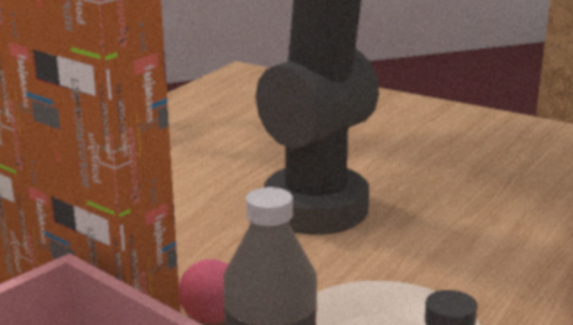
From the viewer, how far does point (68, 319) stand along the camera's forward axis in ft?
2.34

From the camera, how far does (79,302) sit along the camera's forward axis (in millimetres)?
701

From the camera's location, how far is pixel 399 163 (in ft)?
3.79

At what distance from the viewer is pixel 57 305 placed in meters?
0.70

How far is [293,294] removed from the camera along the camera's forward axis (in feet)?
2.04

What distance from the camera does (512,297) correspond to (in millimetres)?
879

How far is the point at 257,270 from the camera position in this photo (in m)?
0.62

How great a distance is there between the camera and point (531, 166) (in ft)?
3.76
